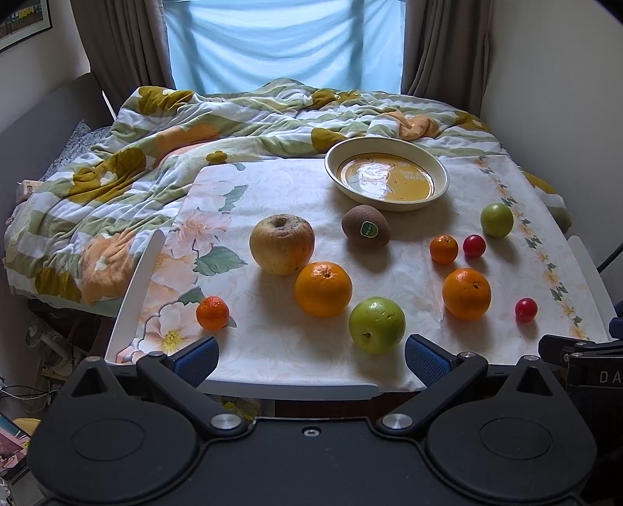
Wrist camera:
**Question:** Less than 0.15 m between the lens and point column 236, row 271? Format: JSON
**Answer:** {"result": false}

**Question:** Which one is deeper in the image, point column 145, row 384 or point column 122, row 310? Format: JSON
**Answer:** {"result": "point column 122, row 310"}

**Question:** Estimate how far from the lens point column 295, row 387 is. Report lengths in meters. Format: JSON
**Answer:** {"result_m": 0.245}

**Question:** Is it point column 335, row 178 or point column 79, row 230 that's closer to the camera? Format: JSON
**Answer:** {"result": "point column 335, row 178"}

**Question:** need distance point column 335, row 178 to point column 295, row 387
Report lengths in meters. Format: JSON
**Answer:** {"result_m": 0.283}

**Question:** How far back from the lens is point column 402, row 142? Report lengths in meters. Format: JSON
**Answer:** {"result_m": 0.468}

